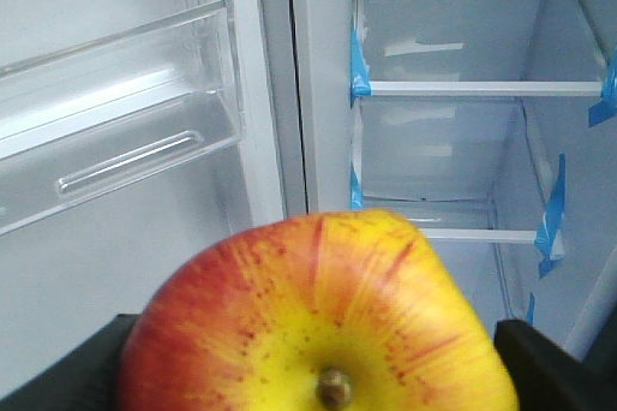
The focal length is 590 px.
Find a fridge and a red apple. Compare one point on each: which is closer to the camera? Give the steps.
Fridge: at (459, 89), depth ≈ 65.3 cm
Red apple: at (318, 382), depth ≈ 9.5 cm
Comparison: 9.5 < 65.3
Closer: red apple
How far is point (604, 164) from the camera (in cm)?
68.7
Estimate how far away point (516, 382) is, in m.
0.102
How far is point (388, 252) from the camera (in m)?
0.099
